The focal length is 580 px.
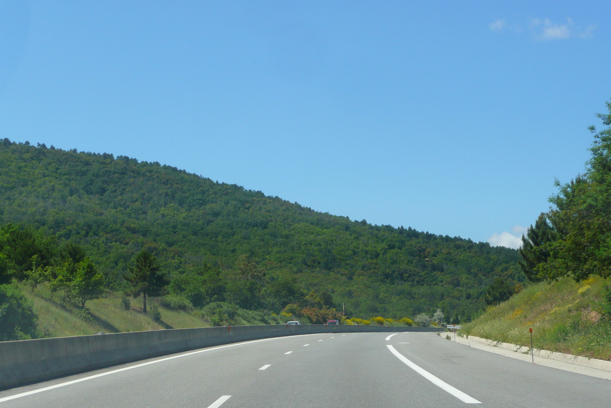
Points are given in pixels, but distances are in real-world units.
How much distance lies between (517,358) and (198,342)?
47.6 ft

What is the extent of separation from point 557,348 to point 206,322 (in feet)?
197

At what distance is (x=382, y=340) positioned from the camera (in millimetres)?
32094

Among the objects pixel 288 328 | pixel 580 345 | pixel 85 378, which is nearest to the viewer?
pixel 85 378

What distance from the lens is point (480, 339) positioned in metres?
26.6

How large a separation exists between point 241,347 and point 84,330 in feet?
65.8

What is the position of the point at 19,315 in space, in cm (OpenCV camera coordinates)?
(-1737, 679, 3534)

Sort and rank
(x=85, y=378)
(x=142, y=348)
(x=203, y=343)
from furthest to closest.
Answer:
1. (x=203, y=343)
2. (x=142, y=348)
3. (x=85, y=378)

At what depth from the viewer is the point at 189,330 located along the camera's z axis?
25.2 metres

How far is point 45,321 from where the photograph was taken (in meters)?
39.4

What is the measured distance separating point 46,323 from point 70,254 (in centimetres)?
1874

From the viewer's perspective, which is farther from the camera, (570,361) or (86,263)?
(86,263)

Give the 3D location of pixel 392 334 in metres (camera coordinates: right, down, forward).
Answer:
(7.32, 10.91, 48.78)

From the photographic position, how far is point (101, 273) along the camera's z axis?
181 feet

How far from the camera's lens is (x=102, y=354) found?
1575cm

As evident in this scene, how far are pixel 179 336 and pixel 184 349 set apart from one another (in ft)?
1.83

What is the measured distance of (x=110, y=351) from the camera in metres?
16.4

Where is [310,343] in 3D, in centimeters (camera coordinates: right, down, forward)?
(27, 693, 2886)

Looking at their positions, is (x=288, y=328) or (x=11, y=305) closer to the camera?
(x=11, y=305)

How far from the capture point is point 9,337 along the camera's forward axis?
3400 centimetres

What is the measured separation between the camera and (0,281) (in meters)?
39.0

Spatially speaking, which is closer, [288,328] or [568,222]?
[568,222]

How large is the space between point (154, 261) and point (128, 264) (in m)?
8.33
